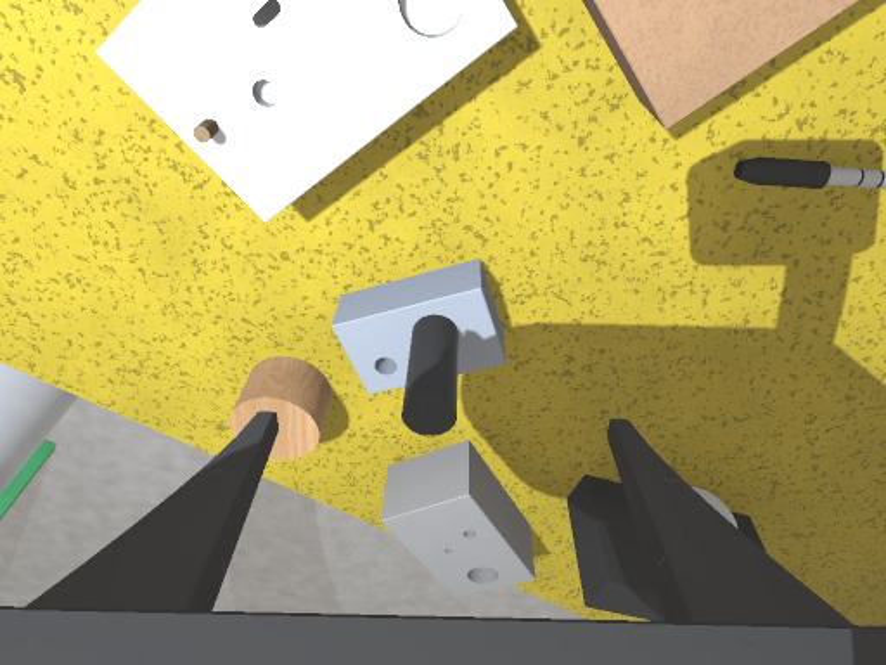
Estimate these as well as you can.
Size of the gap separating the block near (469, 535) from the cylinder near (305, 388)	5.5 cm
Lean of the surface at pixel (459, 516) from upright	90°
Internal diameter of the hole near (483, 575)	1.8 cm
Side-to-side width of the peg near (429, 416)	1.9 cm
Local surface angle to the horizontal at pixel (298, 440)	0°
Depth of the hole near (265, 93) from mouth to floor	0.5 cm
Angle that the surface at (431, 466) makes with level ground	90°
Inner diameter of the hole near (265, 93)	0.8 cm
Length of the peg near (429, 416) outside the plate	4.8 cm
